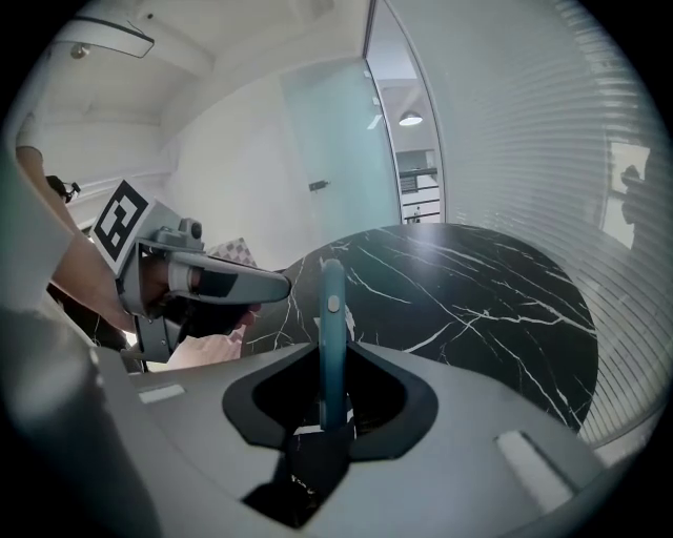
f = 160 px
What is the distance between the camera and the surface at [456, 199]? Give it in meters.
About 0.641 m
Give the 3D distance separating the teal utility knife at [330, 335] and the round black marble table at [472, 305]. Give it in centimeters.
About 26.8 cm
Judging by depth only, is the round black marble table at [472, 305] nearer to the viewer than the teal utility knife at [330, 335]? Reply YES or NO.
NO
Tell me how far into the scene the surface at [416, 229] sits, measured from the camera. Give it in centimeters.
About 58.4 cm
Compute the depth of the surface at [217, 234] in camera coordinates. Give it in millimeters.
About 1892 mm
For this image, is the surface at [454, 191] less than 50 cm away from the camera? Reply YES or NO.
NO
